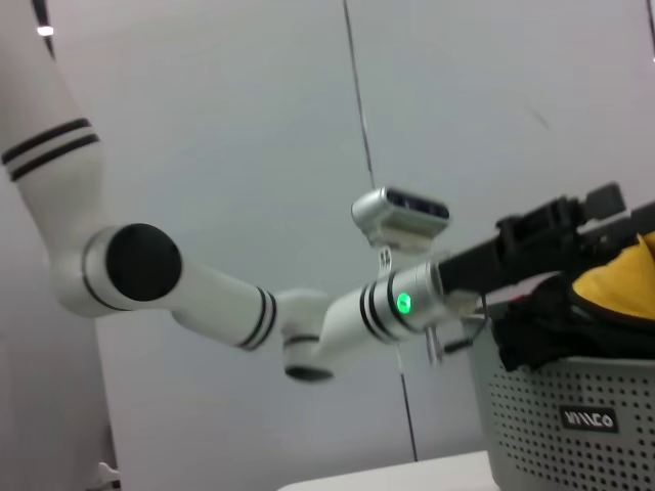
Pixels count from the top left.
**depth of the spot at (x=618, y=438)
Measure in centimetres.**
52.0 cm

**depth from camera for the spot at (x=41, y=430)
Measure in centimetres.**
212.9 cm

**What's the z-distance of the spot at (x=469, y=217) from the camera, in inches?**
33.4 in

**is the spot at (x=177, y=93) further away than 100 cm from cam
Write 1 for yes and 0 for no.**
0

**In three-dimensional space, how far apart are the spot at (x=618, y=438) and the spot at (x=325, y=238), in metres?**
0.436 m

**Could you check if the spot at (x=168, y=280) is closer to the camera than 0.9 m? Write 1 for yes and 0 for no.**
1

